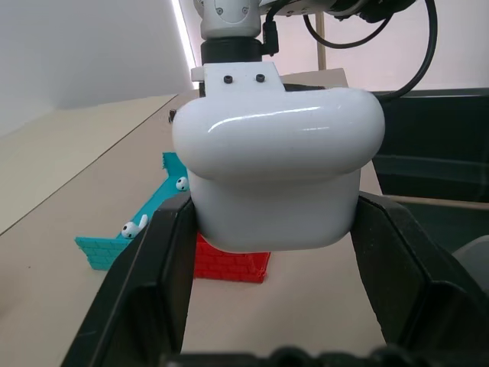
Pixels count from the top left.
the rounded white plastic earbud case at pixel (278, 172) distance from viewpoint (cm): 7.2
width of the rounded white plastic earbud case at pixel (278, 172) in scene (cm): 5.3
